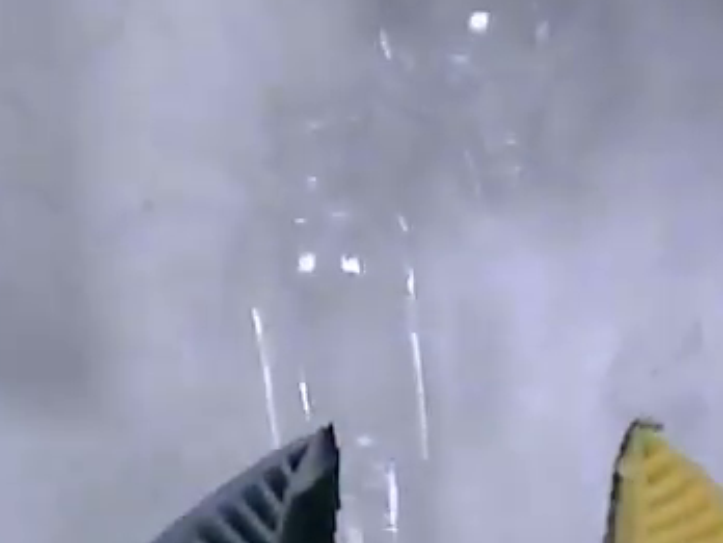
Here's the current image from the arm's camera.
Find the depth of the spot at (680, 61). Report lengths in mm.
It's roughly 181 millimeters from the lens.
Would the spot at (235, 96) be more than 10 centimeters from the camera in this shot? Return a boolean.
true
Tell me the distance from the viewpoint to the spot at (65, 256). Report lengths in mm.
About 207 millimeters from the camera.
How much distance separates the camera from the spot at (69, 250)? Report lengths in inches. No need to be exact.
About 8 inches from the camera.
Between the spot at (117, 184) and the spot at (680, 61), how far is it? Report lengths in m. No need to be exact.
About 0.12 meters, straight-line.
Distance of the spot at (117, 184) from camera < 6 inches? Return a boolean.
false
